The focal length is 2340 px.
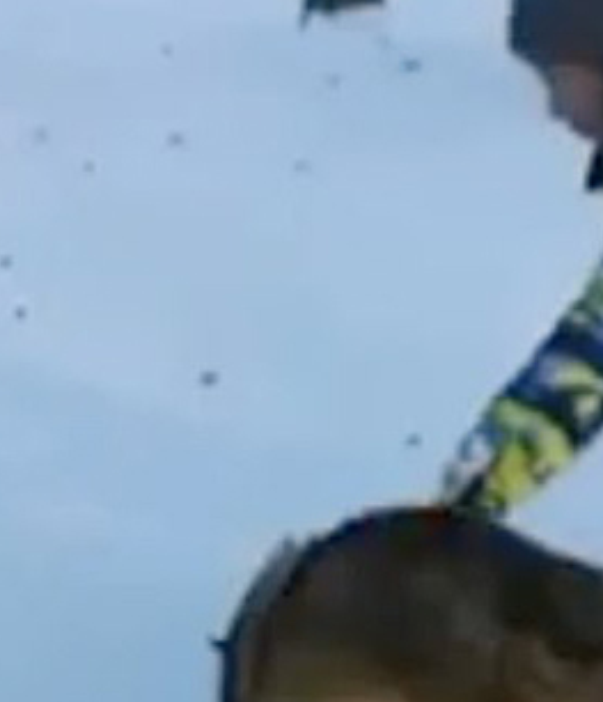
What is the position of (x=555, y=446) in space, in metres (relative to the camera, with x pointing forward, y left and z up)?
(2.99, -0.33, -0.12)

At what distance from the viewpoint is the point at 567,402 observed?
3.00 metres

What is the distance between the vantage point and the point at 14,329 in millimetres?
6773

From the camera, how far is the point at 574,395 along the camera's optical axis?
3.00 metres

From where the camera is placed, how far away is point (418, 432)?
225 inches

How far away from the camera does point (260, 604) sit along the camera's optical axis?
330 cm

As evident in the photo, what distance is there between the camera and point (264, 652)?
3222 millimetres

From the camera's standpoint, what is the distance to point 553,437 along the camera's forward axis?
299 cm

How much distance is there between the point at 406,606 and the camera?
9.96ft

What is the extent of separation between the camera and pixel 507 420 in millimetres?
3016
